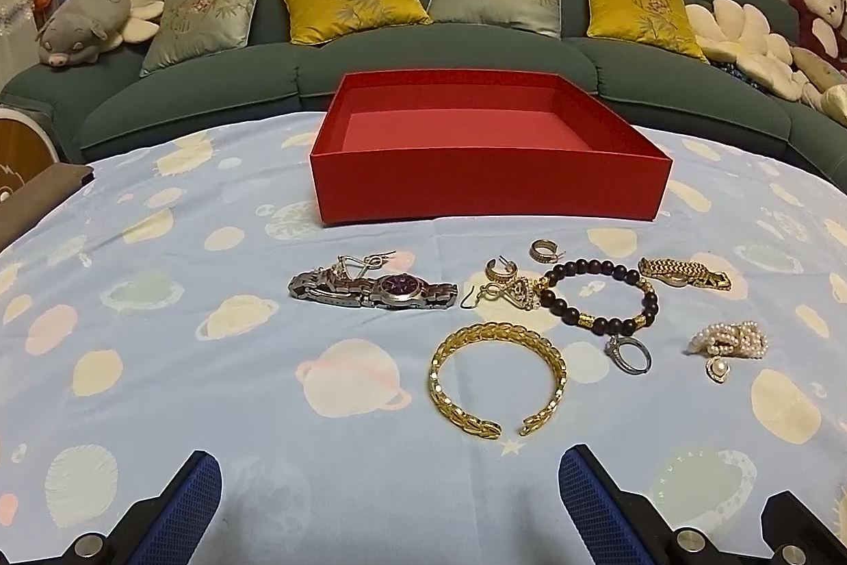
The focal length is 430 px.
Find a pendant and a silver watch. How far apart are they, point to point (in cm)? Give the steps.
Pendant: pixel (727, 344), depth ~ 16.8 cm
Silver watch: pixel (383, 290), depth ~ 21.4 cm
Offset across the image ~ 17.9 cm
Depth offset = 21.4 - 16.8 = 4.6 cm
Straight-line distance = sqrt(offset across the image**2 + depth offset**2) = sqrt(17.9**2 + 4.6**2) = 18.5 cm
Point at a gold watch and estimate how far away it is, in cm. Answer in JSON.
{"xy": [685, 273], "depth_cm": 21.0}
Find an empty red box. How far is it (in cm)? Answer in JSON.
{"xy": [487, 183], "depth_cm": 24.4}
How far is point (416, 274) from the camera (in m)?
0.23
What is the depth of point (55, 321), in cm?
22.8
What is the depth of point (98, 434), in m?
0.17
